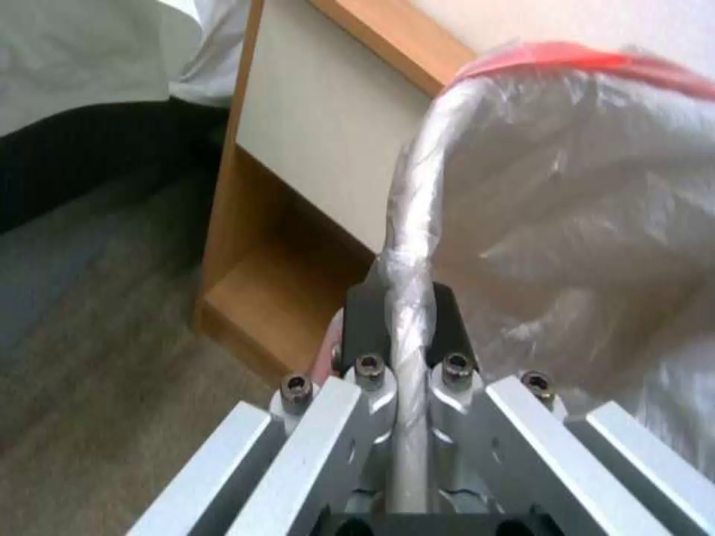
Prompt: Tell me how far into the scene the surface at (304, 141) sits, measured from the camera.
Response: 400 millimeters.

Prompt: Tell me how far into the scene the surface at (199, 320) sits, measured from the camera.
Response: 586 millimeters.

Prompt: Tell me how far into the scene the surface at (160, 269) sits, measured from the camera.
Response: 623 millimeters.

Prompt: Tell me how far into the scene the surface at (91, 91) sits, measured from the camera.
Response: 272 millimeters.

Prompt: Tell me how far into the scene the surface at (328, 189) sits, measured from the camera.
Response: 411 millimeters.

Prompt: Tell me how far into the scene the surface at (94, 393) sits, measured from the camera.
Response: 481 millimeters.

